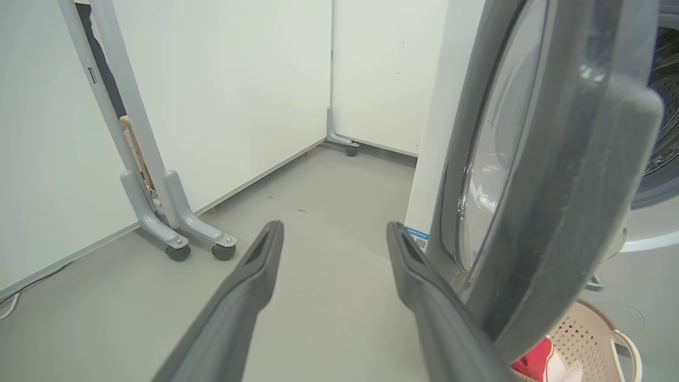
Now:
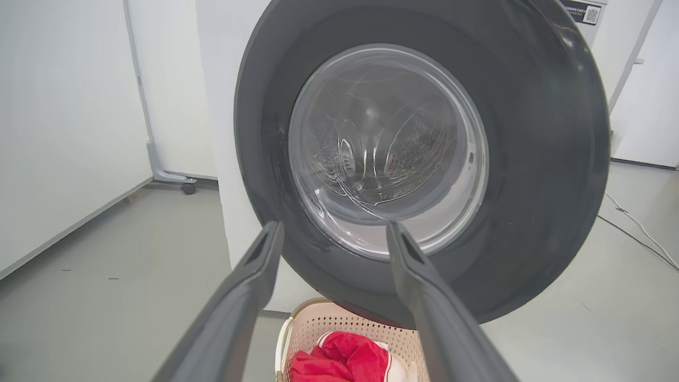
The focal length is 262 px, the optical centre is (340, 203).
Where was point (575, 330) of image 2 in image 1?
out of view
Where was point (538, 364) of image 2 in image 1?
out of view
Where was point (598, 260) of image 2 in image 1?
out of view
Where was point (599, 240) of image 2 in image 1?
out of view
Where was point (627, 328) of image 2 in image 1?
out of view
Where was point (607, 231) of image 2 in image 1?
out of view
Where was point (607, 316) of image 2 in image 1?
out of view
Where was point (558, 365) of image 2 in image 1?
out of view
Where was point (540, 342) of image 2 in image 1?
out of view
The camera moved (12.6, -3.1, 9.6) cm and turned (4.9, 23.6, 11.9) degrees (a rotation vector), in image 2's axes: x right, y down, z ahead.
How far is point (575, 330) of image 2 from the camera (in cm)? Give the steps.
Match in image 1: out of view, so can't triangulate
Depth by eye ≈ 65.1 cm
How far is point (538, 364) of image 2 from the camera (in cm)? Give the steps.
Match in image 1: out of view, so can't triangulate
Depth by eye ≈ 56.5 cm
